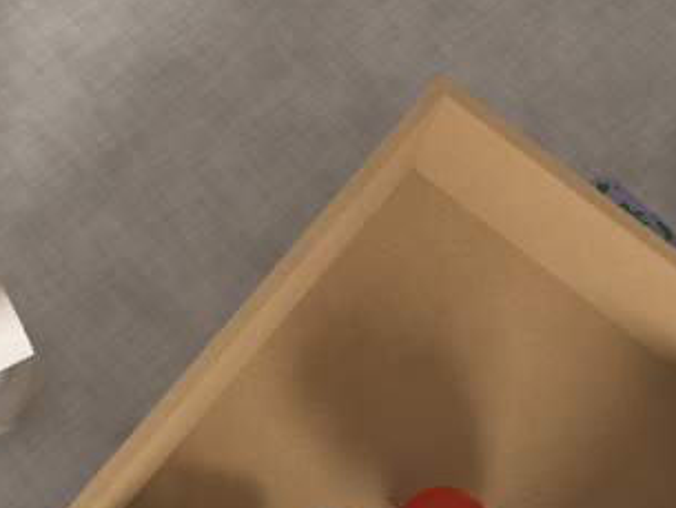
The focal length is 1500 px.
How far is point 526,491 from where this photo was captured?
0.923 meters

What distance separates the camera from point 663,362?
0.958m

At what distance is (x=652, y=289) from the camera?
2.925 ft

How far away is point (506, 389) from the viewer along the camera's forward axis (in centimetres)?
94.1

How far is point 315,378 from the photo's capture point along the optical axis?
3.048ft

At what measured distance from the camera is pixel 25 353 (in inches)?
31.55

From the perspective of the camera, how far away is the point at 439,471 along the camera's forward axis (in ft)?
3.020

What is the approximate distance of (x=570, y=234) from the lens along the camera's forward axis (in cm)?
90.5
